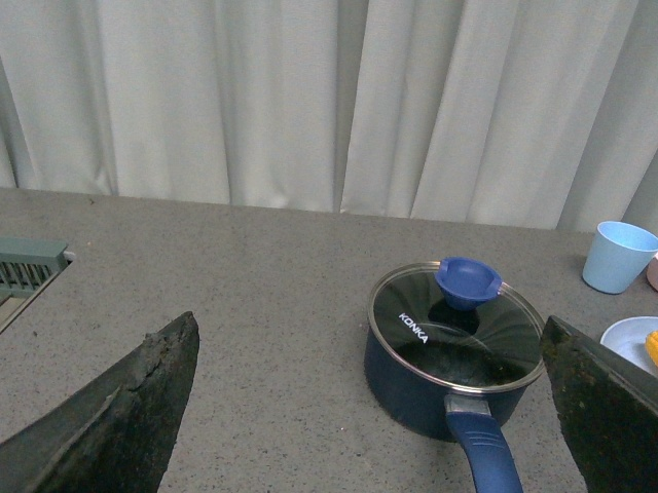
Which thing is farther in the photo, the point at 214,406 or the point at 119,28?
the point at 119,28

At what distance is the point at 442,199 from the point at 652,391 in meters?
0.657

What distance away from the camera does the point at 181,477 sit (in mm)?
337

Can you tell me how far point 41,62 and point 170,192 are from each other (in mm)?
262

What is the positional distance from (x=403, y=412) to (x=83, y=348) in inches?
13.57

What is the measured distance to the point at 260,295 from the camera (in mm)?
533

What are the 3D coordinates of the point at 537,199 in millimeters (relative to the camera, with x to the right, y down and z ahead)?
(362, -93, 708)

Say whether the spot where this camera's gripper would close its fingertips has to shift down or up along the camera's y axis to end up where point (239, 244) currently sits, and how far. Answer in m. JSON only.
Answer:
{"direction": "up", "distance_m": 0.031}

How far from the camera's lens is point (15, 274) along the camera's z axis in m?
0.600

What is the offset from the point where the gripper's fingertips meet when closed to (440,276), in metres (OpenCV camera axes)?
(0.091, 0.003, 0.269)

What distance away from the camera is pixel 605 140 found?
0.661 meters

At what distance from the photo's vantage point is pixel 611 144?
2.166ft

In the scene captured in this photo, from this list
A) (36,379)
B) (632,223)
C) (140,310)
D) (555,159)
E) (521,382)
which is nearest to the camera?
(521,382)

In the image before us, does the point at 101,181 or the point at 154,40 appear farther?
the point at 101,181

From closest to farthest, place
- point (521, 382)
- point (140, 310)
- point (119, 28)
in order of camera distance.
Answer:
point (521, 382) < point (140, 310) < point (119, 28)

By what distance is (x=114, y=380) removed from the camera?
0.073 m

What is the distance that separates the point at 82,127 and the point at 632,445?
80.2cm

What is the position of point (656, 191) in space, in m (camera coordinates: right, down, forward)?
(0.564, -0.107, 0.699)

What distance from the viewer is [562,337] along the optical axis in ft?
0.297

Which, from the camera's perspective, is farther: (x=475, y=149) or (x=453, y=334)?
(x=475, y=149)

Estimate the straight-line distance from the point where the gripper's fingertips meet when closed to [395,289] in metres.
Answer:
0.324

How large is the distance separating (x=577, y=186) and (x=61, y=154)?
0.896 m

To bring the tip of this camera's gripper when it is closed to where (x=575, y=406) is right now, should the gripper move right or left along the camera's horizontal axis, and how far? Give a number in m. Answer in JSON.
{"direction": "right", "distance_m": 0.042}

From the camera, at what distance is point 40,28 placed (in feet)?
1.935

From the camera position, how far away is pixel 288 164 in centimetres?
68.5

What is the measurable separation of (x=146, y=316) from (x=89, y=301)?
0.083m

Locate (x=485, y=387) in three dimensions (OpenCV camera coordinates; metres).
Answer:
(0.124, 0.106, 0.323)
